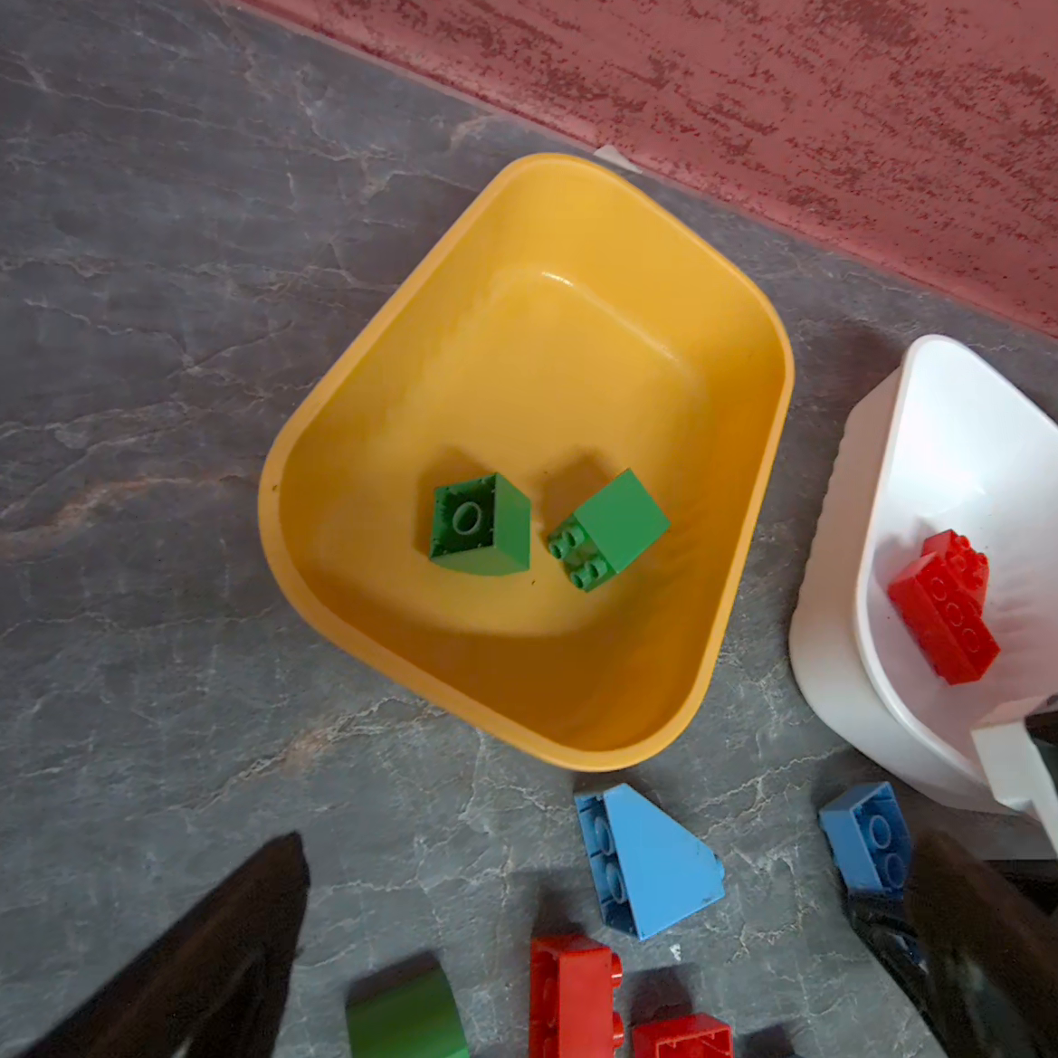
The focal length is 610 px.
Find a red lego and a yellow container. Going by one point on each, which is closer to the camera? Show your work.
Red lego: pixel (945, 605), depth: about 35.7 cm
Yellow container: pixel (544, 356), depth: about 32.1 cm
Compare the depths: 32.1 < 35.7
Answer: yellow container
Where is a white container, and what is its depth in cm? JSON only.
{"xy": [967, 430], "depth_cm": 41.0}
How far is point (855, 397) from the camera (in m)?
0.425
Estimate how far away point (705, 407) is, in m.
0.348
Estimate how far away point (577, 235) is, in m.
0.319
